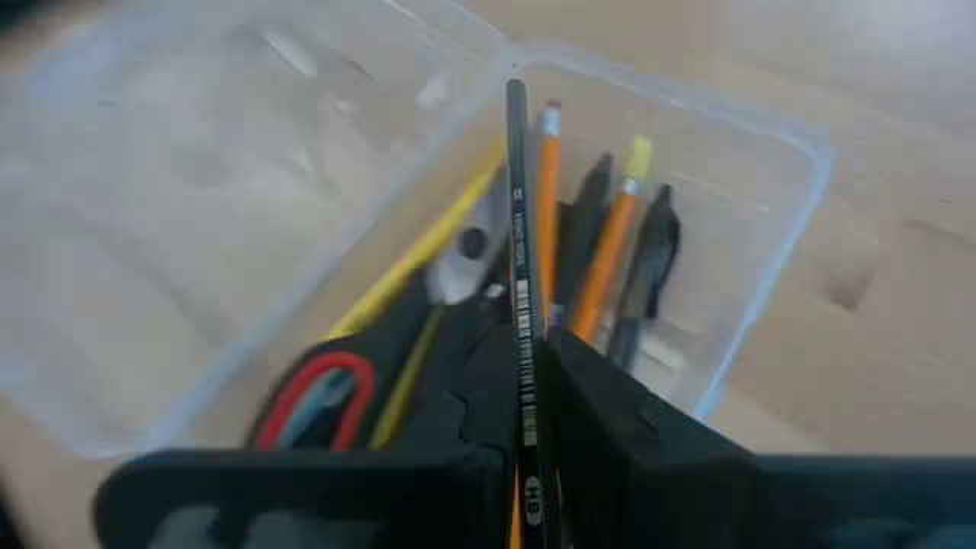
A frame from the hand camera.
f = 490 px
> How much should the claw move across and up or down to aim at the box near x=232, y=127? In millimetres, please. Return JSON. Count left and down as positive.
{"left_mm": 149, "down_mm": -37}
> tcp to the box along the approach axis, how far
In millimetres, please. Return JSON.
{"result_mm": 180}
